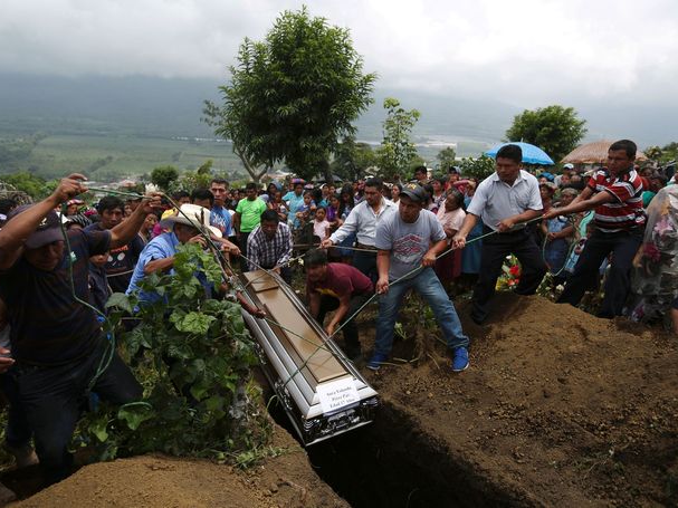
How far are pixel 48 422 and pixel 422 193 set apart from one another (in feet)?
10.9

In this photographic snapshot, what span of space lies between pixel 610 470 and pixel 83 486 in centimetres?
330

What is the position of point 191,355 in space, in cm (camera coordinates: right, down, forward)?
(-87, 60, 251)

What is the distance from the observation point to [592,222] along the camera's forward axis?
4.54 meters

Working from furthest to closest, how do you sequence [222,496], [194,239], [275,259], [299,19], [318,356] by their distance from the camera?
[299,19]
[275,259]
[318,356]
[194,239]
[222,496]

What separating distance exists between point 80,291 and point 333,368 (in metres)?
2.08

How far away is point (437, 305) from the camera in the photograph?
4.28 meters

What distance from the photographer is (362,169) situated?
1036 inches

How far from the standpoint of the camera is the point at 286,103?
15865 millimetres

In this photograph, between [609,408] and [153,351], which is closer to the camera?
[153,351]

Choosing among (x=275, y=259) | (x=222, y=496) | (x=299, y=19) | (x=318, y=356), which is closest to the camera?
(x=222, y=496)

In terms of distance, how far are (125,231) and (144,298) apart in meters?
0.70

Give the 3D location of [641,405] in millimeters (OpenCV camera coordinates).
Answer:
(2312, 1162, 3336)

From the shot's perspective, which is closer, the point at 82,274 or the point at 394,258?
the point at 82,274

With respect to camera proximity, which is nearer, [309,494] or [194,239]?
[309,494]

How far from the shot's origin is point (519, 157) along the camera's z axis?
428cm

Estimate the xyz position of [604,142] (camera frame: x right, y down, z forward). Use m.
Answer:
(12.01, -5.06, 19.69)

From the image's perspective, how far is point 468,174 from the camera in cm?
1320

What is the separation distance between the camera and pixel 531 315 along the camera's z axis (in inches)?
181

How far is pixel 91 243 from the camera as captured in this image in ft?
9.04

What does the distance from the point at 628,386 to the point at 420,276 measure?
191 cm

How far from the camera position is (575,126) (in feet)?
83.1

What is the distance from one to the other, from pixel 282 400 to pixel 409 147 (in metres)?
8.98
